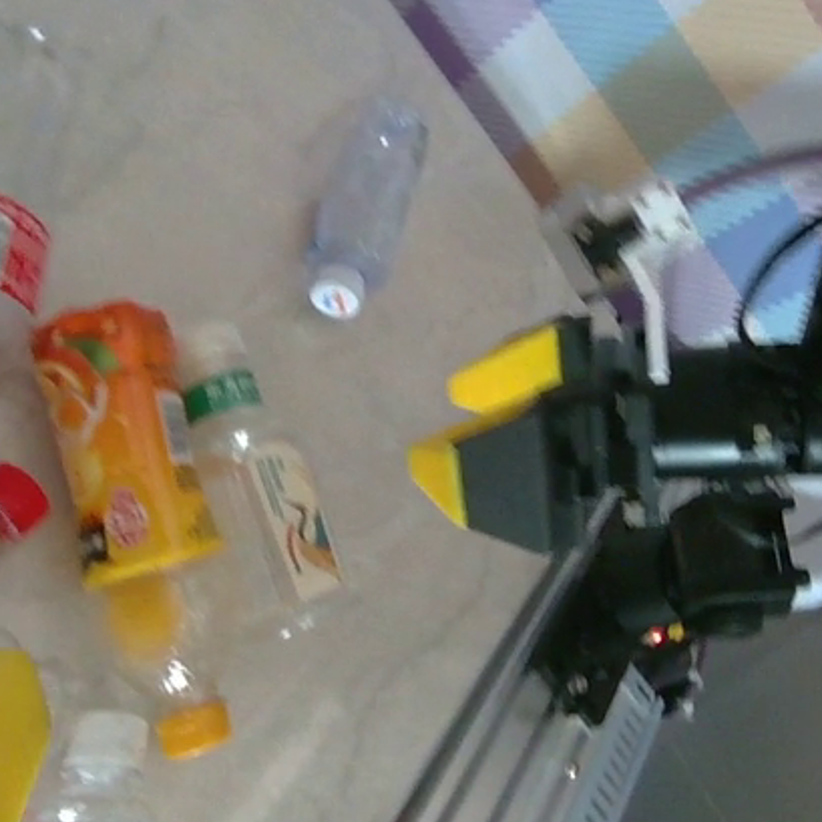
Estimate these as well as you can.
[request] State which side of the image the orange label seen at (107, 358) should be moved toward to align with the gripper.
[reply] Right.
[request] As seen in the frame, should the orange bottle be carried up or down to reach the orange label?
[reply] Up.
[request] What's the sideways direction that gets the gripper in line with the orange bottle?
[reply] Left.
